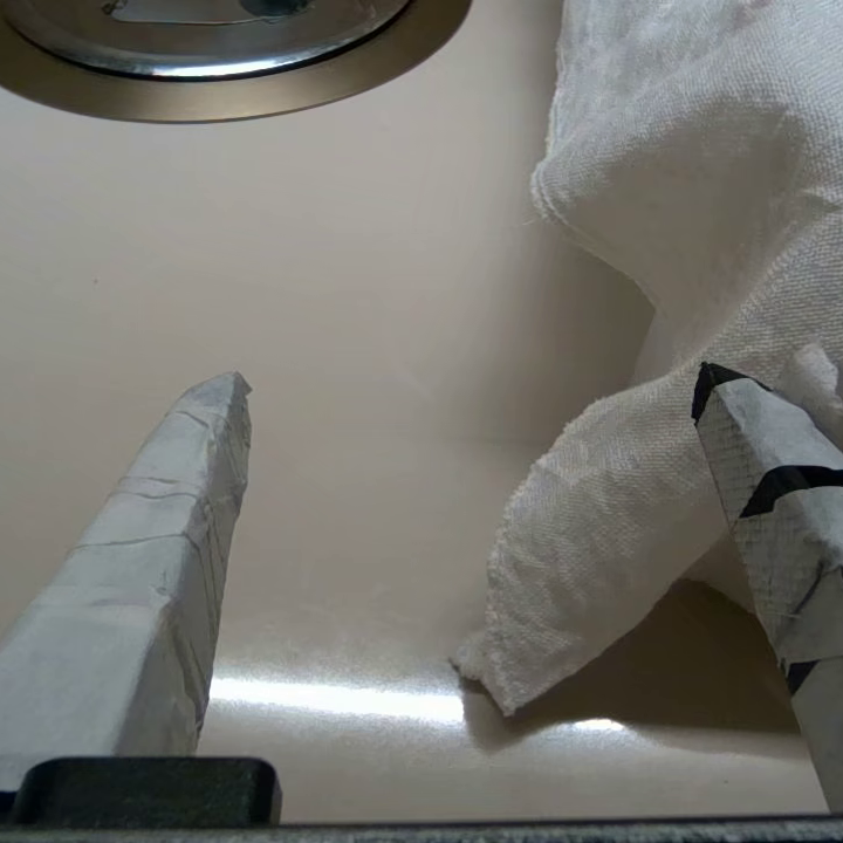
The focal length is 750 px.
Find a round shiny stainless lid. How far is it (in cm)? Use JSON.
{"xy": [168, 39], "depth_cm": 34.6}
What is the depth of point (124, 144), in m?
0.304
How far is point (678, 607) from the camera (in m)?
0.206
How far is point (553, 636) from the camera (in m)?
0.163
